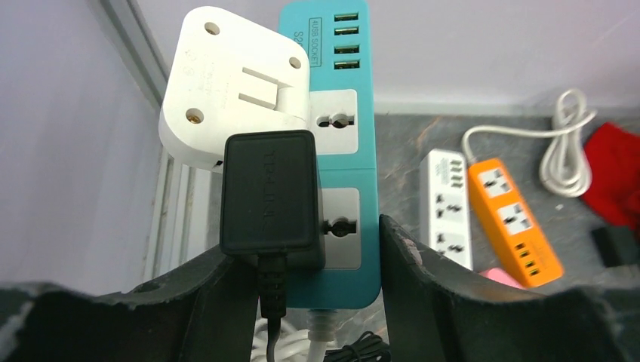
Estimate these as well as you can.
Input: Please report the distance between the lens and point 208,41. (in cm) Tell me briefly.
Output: I'd estimate 12.2 cm.
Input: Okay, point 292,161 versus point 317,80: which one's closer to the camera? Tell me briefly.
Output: Point 292,161 is closer to the camera.
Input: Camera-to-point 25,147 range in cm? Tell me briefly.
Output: Depth: 21.0 cm.
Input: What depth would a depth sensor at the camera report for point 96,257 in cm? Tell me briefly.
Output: 28.7 cm.
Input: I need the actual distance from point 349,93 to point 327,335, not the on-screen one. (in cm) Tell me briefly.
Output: The distance is about 10.8 cm.
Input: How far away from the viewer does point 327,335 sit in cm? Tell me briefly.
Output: Maybe 13.3 cm.
